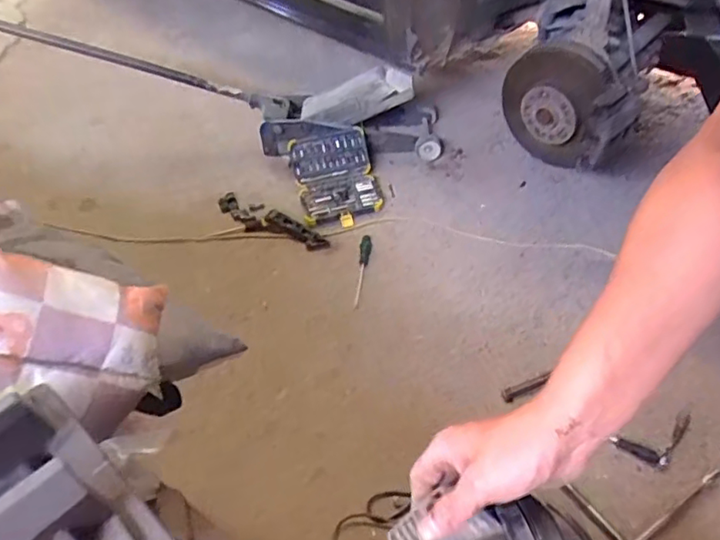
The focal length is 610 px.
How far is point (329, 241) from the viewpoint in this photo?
5.917 ft

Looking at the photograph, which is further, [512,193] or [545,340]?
[512,193]

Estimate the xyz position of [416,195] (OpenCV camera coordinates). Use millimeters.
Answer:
(180, -236, 1911)

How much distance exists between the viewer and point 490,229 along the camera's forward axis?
1.815 metres

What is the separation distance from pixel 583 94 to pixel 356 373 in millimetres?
876

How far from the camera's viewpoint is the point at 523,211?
6.105 feet

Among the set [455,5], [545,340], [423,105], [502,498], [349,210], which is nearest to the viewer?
[502,498]

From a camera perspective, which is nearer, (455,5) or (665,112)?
(455,5)

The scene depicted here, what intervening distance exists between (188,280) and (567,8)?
1.357 m

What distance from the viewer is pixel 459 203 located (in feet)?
6.214

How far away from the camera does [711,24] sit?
149.7cm

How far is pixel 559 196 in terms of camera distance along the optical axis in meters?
1.878

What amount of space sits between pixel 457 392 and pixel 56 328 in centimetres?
99.8

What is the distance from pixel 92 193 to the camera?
2081 millimetres

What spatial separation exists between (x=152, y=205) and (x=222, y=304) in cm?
55.3

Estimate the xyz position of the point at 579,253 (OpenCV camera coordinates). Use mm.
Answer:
(608, -47, 1675)

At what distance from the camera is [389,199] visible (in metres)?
1.900

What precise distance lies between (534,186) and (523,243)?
263 mm

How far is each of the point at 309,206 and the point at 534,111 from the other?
743 mm

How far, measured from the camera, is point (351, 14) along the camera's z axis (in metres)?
1.578

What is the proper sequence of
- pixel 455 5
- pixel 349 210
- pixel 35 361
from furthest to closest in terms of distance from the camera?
1. pixel 349 210
2. pixel 455 5
3. pixel 35 361

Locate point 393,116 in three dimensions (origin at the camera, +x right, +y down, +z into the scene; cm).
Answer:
(11.3, -52.3, 206.6)

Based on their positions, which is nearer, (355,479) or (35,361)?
(35,361)
